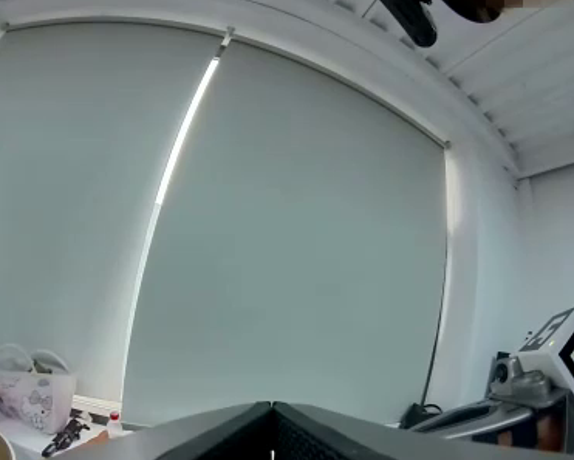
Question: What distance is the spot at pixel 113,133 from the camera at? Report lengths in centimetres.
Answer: ~93.6 cm

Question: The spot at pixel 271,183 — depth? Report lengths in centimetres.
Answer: ~109.6 cm

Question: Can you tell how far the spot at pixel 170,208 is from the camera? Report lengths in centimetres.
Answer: ~90.5 cm

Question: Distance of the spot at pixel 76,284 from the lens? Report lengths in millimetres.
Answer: ~751 mm

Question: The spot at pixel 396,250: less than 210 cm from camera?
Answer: yes

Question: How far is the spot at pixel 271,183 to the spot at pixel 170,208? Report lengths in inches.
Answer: ~17.9 in

